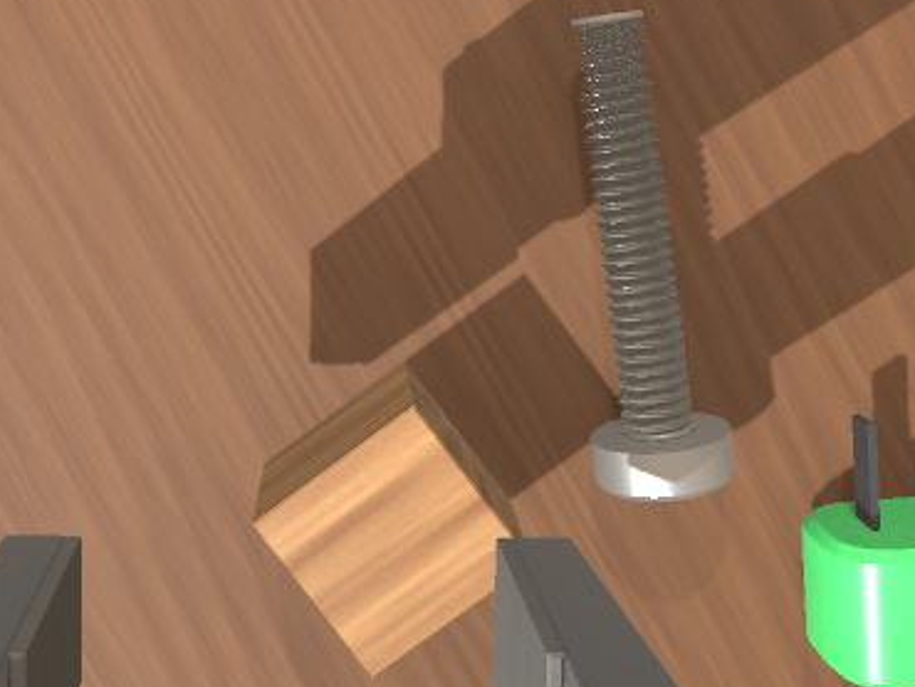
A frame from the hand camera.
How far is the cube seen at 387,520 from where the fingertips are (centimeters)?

Approximately 3 cm.

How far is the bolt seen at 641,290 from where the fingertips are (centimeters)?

Approximately 8 cm.

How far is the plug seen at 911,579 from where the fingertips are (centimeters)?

Approximately 10 cm.

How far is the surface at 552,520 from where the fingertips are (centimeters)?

Approximately 7 cm.

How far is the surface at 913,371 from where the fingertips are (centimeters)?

Approximately 12 cm.

